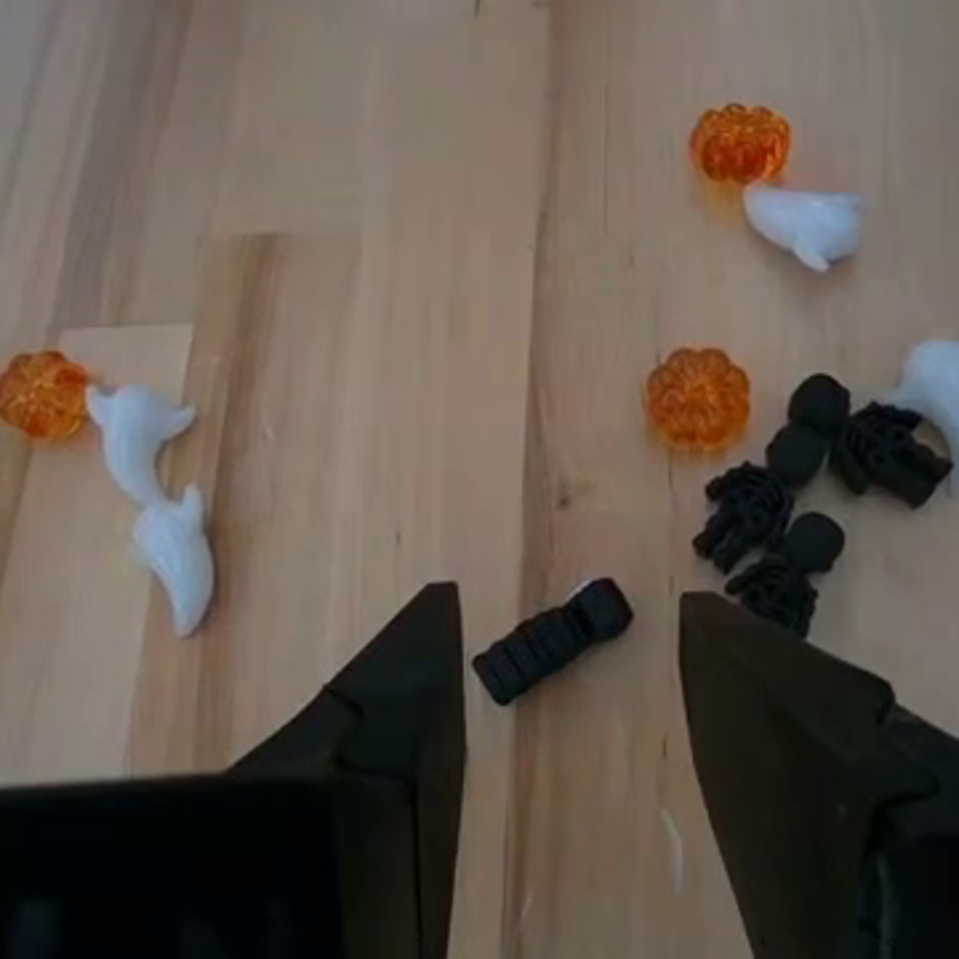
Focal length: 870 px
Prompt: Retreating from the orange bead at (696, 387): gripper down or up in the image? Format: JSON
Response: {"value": "down"}

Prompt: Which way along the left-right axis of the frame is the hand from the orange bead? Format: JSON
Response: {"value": "left"}

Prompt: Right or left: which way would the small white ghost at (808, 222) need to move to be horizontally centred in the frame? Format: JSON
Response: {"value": "left"}

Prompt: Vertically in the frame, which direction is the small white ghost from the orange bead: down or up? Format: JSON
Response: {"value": "up"}

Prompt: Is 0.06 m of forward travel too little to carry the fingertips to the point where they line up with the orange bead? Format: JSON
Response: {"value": true}

